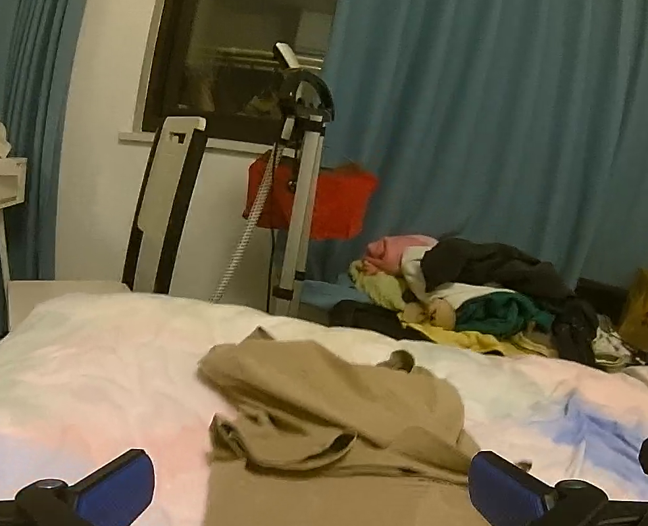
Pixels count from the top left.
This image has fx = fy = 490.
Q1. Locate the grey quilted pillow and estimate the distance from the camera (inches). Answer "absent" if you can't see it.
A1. absent

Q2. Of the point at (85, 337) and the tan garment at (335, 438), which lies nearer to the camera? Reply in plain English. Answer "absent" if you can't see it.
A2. I'd say the tan garment at (335, 438).

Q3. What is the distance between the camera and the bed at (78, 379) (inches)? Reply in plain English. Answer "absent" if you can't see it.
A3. About 17.4 inches from the camera.

